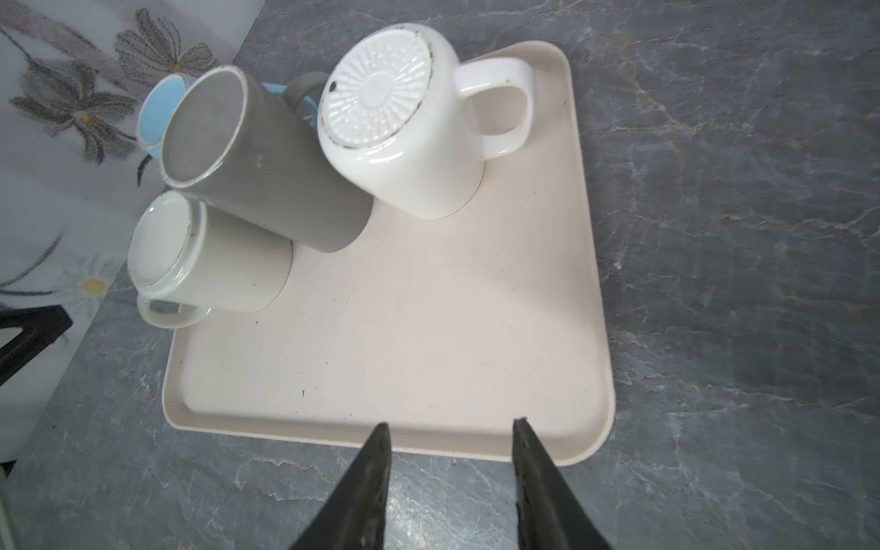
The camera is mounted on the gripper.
Input: Where does the white mug at pixel (206, 260) sit laterally compared with the fingertips?
Output: 17.3 cm to the left
Input: distance gripper fingertips→the tray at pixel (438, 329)?
Output: 12.6 cm
Input: How far to go forward till I'm level with the white mug at pixel (206, 260)?
Output: 14.0 cm
